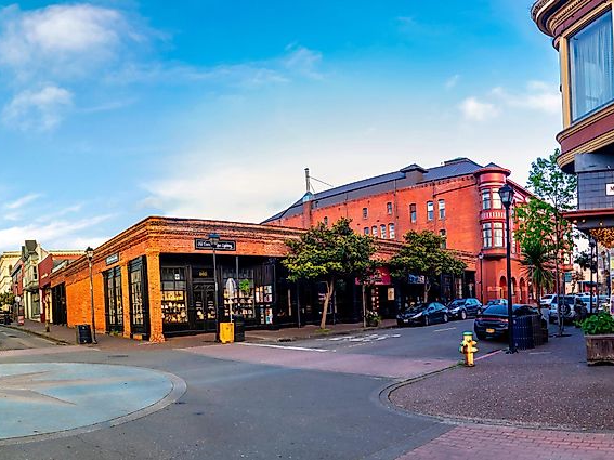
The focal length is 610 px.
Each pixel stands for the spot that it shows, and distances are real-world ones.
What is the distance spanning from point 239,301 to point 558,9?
21821 millimetres

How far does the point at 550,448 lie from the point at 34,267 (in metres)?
81.8

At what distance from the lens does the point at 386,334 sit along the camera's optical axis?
27480 mm

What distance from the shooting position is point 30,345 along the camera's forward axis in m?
28.7

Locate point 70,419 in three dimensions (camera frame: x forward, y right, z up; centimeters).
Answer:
(1008, -372, -301)

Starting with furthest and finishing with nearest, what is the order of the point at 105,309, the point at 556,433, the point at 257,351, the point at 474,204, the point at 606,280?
the point at 474,204, the point at 105,309, the point at 257,351, the point at 606,280, the point at 556,433

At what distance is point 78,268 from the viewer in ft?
156

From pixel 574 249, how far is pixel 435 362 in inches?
740

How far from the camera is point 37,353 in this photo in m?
23.7

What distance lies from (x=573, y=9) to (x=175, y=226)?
20.2 metres

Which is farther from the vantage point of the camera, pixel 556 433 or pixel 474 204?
pixel 474 204

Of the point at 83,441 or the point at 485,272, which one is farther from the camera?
the point at 485,272

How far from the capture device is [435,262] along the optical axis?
133 ft

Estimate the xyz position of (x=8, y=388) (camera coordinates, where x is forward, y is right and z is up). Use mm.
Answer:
(13551, -6287, -3345)

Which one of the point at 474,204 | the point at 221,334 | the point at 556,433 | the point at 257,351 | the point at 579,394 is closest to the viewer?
the point at 556,433

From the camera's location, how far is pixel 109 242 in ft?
117

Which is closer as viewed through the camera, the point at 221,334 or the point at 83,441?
the point at 83,441

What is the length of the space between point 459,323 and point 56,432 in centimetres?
2852

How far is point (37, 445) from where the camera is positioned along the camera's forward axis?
336 inches

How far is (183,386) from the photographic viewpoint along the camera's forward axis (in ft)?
43.9

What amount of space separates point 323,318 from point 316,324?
3.64m

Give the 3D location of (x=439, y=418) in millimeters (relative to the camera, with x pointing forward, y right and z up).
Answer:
(9288, 2033, -2902)

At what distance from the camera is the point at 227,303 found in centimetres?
3083
